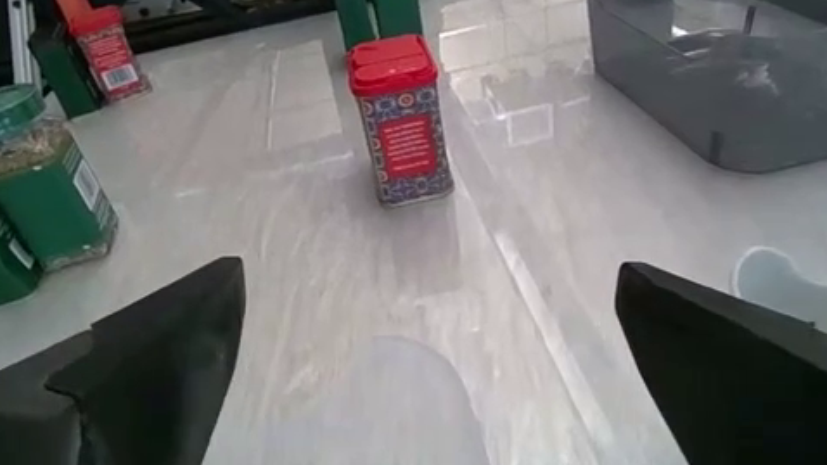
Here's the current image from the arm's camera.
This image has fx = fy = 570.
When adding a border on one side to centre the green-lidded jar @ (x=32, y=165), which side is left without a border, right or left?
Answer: right
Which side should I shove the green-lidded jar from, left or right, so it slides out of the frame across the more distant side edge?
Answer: left
